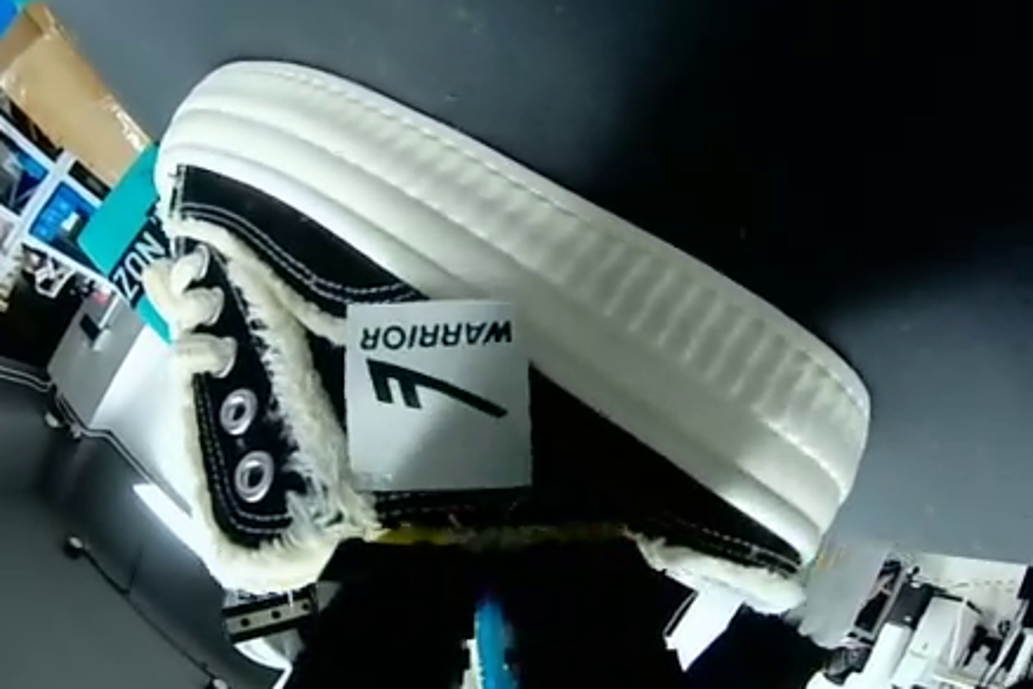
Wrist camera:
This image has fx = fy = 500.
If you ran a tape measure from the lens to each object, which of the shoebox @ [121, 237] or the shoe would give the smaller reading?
the shoe

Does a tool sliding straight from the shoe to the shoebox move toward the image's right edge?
no

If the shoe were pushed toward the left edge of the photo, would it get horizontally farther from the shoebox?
no

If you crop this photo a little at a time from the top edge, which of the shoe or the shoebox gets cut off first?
the shoebox

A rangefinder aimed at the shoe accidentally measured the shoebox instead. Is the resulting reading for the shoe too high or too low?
too high

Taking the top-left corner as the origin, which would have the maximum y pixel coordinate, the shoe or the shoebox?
the shoe

